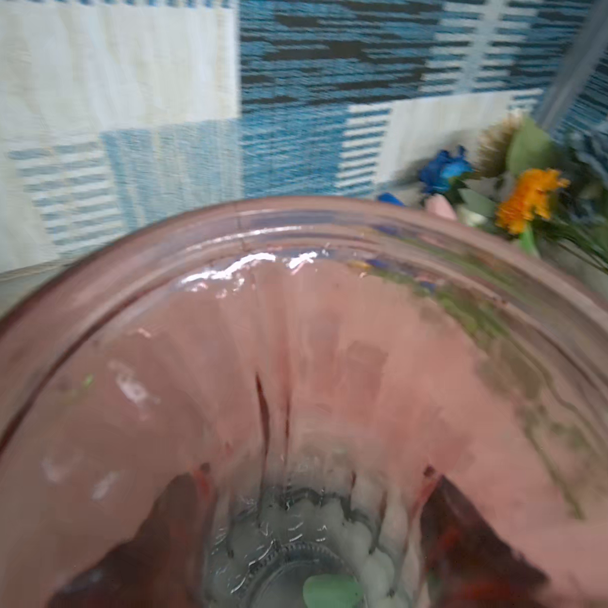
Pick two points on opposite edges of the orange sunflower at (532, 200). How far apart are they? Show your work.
Actual size ~ 5.1 cm
Edges: (514, 188), (549, 212)
Size in the image = sqrt((549 - 514)**2 + (212 - 188)**2) = 42 px
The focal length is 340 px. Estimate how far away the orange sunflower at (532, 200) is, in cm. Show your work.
Depth = focal length * actual size / size in the image = 340 * 5.1 / 42 = 41.3 cm
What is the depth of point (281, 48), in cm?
33.1
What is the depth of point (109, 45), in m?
0.27
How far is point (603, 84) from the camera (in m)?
0.54
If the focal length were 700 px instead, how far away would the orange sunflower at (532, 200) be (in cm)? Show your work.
Depth = focal length * actual size / size in the image = 700 * 5.1 / 42 = 85.0 cm
